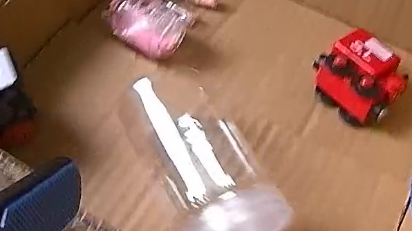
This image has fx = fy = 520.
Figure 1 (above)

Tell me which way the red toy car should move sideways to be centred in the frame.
Left
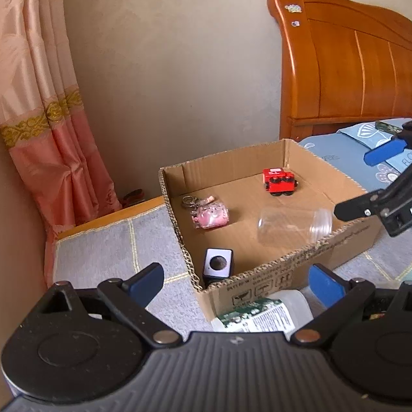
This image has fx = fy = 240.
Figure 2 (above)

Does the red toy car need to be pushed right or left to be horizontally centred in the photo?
Left
